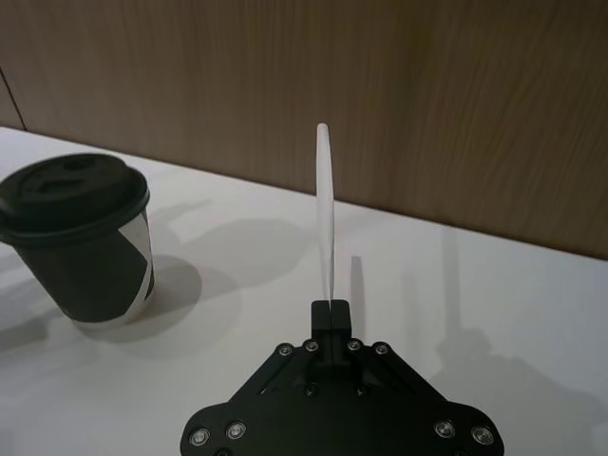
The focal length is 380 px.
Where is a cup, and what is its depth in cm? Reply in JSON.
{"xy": [74, 218], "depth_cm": 21.0}
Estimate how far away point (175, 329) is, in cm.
27.3
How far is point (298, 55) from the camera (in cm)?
34.5
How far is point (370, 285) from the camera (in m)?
0.316
